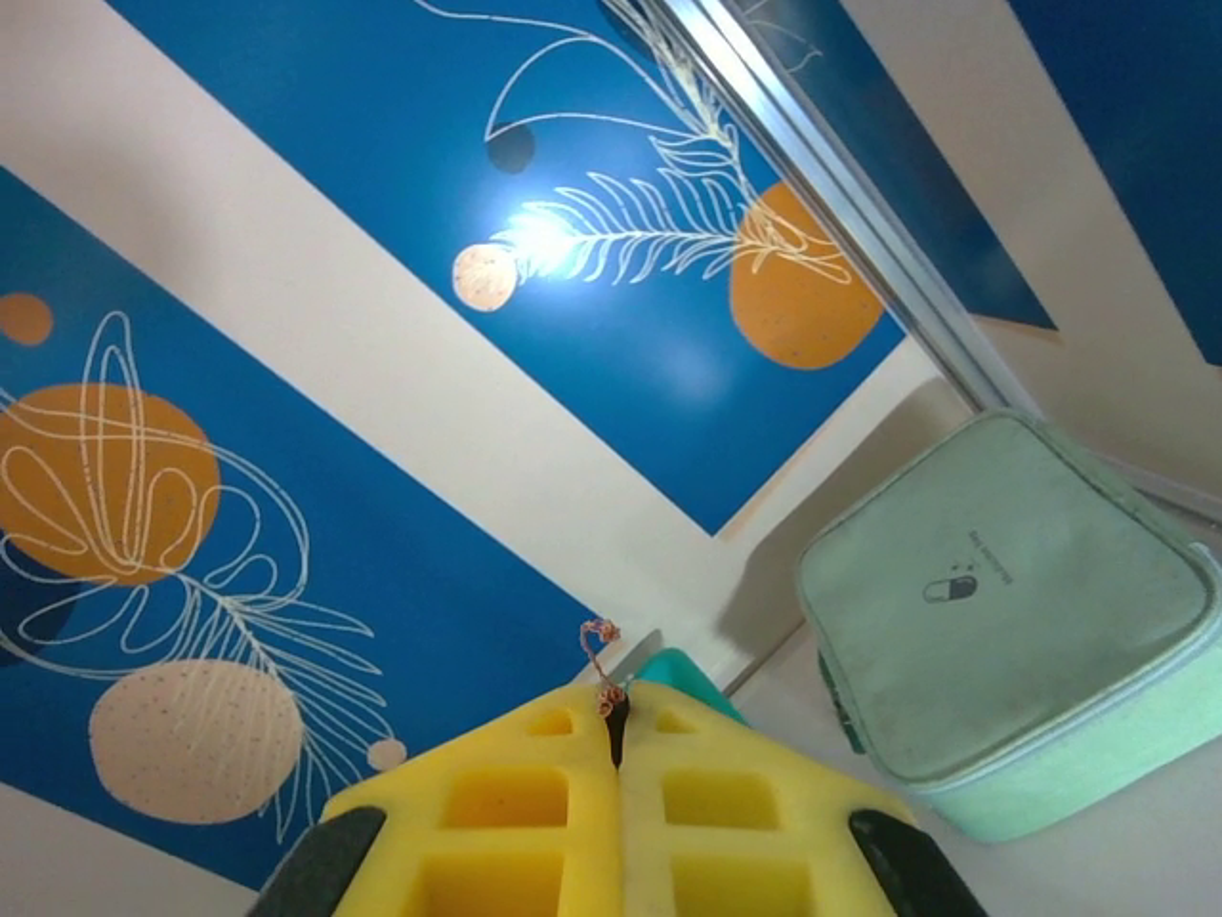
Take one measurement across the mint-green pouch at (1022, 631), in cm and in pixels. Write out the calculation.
True size ≈ 25.9 cm
Edges: (907, 466), (1128, 782)
Size in the image = √((1128 - 907)² + (782 - 466)²) = 386 px
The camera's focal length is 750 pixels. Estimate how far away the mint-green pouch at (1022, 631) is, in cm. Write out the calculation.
Distance = focal length × true size / size in the image = 750 × 25.9 / 386 = 50.3 cm
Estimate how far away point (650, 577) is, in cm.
69.1
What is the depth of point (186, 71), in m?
0.48
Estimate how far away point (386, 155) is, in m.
0.53
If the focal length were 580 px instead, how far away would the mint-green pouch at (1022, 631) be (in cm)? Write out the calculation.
Distance = focal length × true size / size in the image = 580 × 25.9 / 386 = 38.9 cm
